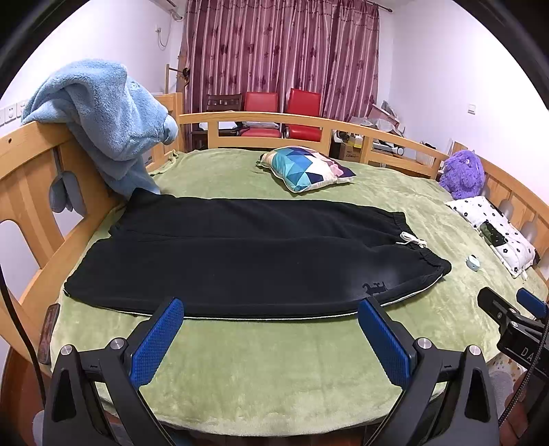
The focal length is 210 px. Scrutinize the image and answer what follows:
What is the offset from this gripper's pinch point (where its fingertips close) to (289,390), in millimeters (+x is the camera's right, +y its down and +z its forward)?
(26, 185, 114)

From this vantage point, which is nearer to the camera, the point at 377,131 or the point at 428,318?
the point at 428,318

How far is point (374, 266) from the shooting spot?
446 millimetres

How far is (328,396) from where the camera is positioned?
0.237 metres

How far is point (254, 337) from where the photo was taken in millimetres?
315

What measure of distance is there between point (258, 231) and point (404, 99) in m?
2.494

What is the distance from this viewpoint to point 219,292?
371mm

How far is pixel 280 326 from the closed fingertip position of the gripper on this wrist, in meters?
0.235

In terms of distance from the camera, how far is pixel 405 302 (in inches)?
15.14

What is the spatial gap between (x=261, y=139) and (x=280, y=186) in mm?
480

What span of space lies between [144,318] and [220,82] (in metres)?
2.499

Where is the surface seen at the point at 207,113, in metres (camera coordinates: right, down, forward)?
(-0.358, -0.695, 0.985)

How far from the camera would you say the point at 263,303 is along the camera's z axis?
35.9 cm

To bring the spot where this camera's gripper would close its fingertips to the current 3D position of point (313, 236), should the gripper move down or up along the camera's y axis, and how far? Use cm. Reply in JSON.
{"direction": "up", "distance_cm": 4.0}

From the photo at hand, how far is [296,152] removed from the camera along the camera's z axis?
86.6 centimetres

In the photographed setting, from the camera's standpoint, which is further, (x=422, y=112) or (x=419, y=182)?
(x=422, y=112)

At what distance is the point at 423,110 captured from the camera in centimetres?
140.8

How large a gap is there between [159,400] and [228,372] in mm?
119

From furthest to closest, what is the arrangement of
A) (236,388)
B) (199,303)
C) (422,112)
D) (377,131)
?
(422,112) → (377,131) → (199,303) → (236,388)

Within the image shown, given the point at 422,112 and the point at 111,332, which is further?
the point at 422,112

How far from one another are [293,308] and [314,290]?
66 mm

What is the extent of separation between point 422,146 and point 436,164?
23.3 cm

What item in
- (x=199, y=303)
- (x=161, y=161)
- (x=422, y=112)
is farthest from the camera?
(x=422, y=112)

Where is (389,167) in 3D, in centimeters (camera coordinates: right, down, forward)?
(81.5, -48.9, 122.6)

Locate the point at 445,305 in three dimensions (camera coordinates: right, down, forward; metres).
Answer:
(0.432, 0.165, 0.368)

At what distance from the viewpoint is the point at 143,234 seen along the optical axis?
48.5 centimetres

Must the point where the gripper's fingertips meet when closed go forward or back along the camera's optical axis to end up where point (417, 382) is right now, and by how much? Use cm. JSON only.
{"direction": "back", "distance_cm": 8.4}
